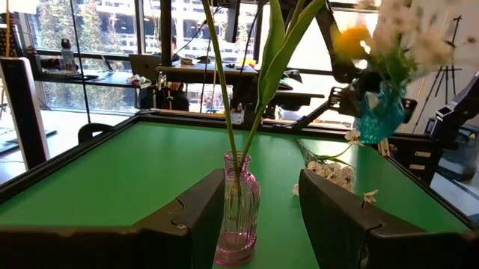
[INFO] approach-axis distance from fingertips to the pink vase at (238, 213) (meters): 0.104
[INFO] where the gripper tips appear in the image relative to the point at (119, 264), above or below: above
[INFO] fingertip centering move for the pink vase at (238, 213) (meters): 0.014 left, 0.098 down
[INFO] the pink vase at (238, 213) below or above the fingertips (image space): below
